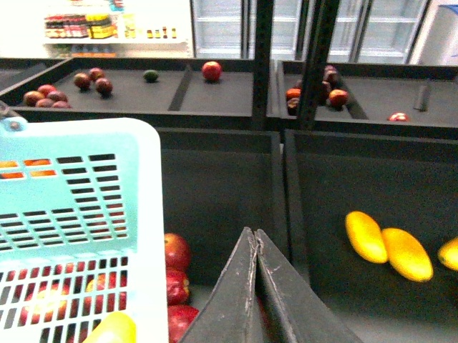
### If x were measured rightward from the left edge, which of the mango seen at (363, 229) and the image centre would have the higher x, the centre or the object?
the object

### With sorted(objs, key=lambda o: -o.x), would the mango appear before or after a detection at the image's centre column?
before

